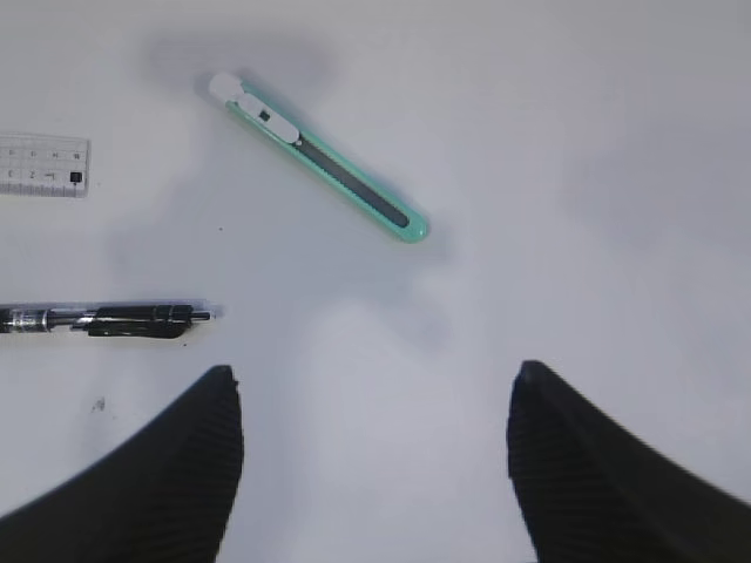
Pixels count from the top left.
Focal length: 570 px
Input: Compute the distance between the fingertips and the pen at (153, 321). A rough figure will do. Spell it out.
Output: Nineteen centimetres
